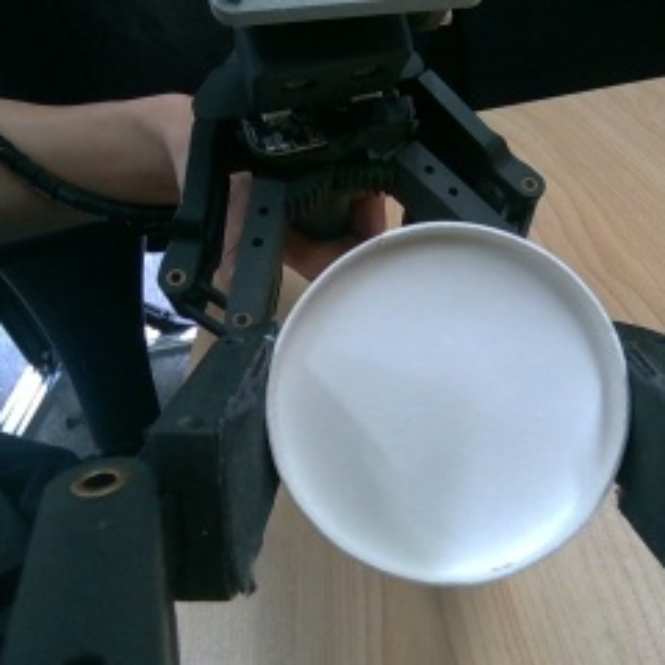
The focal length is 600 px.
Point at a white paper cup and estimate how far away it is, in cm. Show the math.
Position in the image: (447, 419)
Edge pixels: (448, 223), (448, 583)
Size in pixels = 583 - 223 = 360 px
True size ≈ 5.1 cm
Distance = focal length · true size / size in pixels = 600 · 5.1 / 360 = 8.5 cm
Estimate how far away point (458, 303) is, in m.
0.089
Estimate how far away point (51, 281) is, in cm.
43.0
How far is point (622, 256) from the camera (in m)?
0.319
